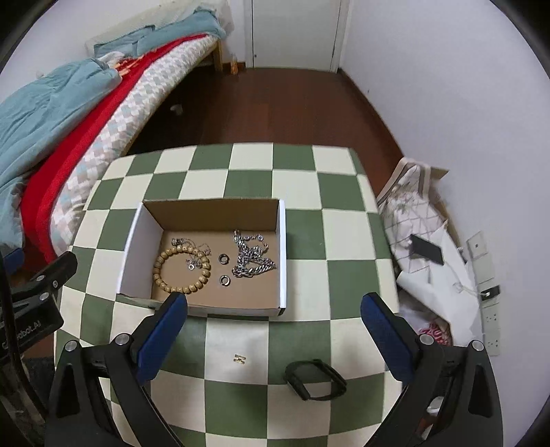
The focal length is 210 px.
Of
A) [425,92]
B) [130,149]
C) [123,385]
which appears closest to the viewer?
[123,385]

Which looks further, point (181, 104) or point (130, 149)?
point (181, 104)

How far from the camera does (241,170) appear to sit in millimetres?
349

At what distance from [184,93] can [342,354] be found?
1.95 m

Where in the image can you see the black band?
[314, 380]

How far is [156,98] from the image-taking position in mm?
584

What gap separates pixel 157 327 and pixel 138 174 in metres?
0.39

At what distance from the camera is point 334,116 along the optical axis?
1.22m

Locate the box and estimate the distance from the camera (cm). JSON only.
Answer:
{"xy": [283, 254], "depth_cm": 20.3}

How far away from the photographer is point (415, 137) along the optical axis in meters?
0.82

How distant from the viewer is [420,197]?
0.65 meters

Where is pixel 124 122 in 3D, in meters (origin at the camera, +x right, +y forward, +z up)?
(-0.454, 0.461, 0.340)

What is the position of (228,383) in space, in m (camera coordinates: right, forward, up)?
(-0.053, 0.201, -0.177)

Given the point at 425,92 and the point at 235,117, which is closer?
the point at 425,92

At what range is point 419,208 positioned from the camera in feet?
2.08

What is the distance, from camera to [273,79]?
1486 mm

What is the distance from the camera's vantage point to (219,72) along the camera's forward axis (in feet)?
5.25

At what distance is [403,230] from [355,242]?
41.1cm

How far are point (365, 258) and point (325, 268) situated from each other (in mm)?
64
